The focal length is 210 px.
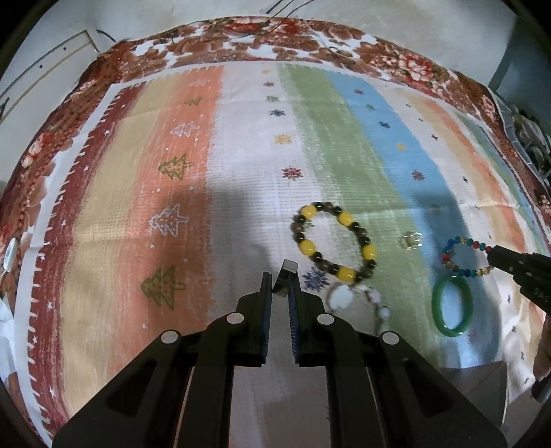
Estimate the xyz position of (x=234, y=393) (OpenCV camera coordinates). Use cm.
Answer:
(-3.4, 12.5, 12.1)

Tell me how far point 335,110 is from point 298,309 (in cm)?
33.2

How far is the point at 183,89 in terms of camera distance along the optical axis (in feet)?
1.01

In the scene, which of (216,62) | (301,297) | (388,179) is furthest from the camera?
(216,62)

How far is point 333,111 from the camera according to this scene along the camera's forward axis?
30.5cm

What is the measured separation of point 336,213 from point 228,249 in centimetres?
11.1

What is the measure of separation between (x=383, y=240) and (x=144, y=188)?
0.872 ft

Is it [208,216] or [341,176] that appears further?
[341,176]

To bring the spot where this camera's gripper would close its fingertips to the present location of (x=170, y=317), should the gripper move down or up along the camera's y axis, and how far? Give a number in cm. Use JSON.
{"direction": "down", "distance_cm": 3.8}

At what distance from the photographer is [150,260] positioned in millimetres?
166

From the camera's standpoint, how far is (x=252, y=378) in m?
0.13

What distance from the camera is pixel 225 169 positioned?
0.22m

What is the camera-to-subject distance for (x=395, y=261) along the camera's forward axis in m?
0.19

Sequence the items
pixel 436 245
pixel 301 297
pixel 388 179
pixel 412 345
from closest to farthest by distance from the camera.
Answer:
pixel 301 297 < pixel 412 345 < pixel 436 245 < pixel 388 179

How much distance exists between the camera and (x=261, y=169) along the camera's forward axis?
22.6cm

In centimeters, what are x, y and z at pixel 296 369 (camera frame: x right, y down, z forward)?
(1.3, 11.0, 13.7)

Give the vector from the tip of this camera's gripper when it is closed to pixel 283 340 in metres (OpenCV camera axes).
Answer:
(0.003, 0.053, 0.017)

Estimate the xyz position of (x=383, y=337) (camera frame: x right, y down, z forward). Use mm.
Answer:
(39, 41, 65)

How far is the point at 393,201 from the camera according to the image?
0.746ft

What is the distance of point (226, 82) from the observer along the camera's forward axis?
1.057 feet

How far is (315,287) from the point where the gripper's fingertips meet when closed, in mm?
53

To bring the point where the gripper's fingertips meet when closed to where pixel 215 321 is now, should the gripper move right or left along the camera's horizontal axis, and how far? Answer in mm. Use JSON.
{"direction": "left", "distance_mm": 25}

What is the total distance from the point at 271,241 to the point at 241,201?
0.169 feet

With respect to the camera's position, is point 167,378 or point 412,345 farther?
point 412,345

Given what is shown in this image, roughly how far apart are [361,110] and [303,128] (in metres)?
0.15

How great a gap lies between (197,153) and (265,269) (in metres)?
0.16

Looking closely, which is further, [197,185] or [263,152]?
[263,152]
